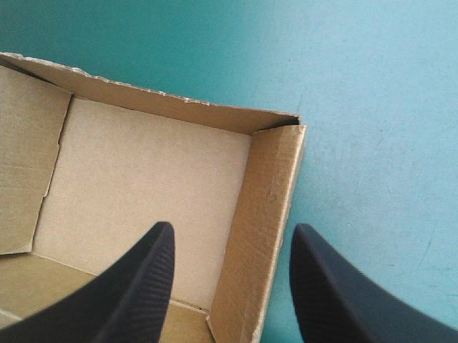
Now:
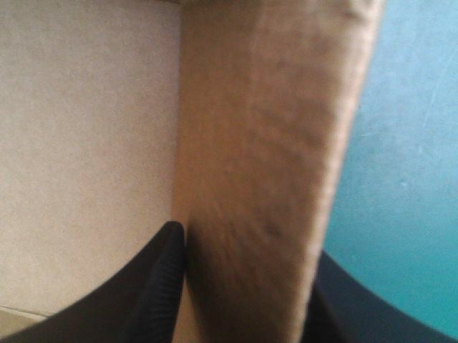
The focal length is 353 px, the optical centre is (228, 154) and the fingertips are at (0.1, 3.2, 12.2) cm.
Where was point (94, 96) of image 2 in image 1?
[206, 169]
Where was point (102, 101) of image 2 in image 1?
[210, 172]
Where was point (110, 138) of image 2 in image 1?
[209, 189]
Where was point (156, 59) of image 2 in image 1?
[237, 155]
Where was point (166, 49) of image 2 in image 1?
[242, 151]
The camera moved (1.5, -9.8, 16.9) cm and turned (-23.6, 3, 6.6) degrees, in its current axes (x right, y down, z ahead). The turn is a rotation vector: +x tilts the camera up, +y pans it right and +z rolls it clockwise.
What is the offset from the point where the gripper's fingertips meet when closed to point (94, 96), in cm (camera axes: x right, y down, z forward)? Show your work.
Same point in image 1: (206, 169)
Lens distortion: small
Without the rotation = (206, 169) rotated by (23.6, -3, -6.6) degrees = (178, 21)
Shift in x = 178 − 94 = 84 px
Pixels from centre = 178 − 228 = -50 px
Depth = (focal length × move right − pixels from centre × move ahead) / shift = (353 × 1.5 − (-50) × 16.9) / 84 = (529.5 − (-845)) / 84 = 1374.5 / 84 = 16.4 cm
Right of the camera = (x − centre x) × depth / focal length = (94 − 228) × 16.4 / 353 = -6.2 cm
Down from the camera = (y − centre y) × depth / focal length = (96 − 154) × 16.4 / 353 = -2.7 cm
From the fingertips = (right, down, depth) − fingertips = (-6.2, -2.7, 16.4) − (0.1, 3.2, 12.2) = (-6.3, -5.9, 4.2) cm
Between the fingers? no
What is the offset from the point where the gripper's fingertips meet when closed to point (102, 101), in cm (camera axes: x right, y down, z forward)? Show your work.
Same point in image 1: (210, 172)
Lens distortion: small
Without the rotation = (210, 172) rotated by (23.6, -3, -6.6) degrees = (183, 24)
Shift in x = 183 − 102 = 81 px
Pixels from centre = 183 − 228 = -45 px
Depth = (focal length × move right − pixels from centre × move ahead) / shift = (353 × 1.5 − (-45) × 16.9) / 81 = (529.5 − (-760.5)) / 81 = 1290 / 81 = 15.9 cm
Right of the camera = (x − centre x) × depth / focal length = (102 − 228) × 15.9 / 353 = -5.7 cm
Down from the camera = (y − centre y) × depth / focal length = (101 − 154) × 15.9 / 353 = -2.4 cm
From the fingertips = (right, down, depth) − fingertips = (-5.7, -2.4, 15.9) − (0.1, 3.2, 12.2) = (-5.8, -5.6, 3.7) cm
Between the fingers? no
